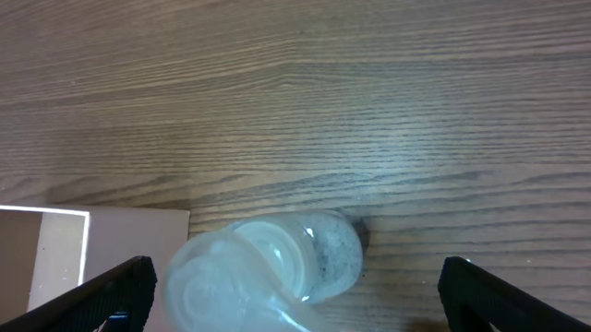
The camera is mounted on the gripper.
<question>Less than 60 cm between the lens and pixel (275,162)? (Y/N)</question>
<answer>Y</answer>
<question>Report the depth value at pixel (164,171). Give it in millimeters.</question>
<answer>The depth is 294 mm.</answer>
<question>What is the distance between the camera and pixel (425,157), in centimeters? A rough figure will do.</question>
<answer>23 cm.</answer>
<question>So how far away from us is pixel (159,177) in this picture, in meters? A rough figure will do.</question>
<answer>Pixel (159,177) sits about 0.29 m away.</answer>
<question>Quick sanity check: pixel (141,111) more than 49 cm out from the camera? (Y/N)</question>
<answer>N</answer>
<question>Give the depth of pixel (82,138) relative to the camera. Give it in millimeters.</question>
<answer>331 mm from the camera.</answer>
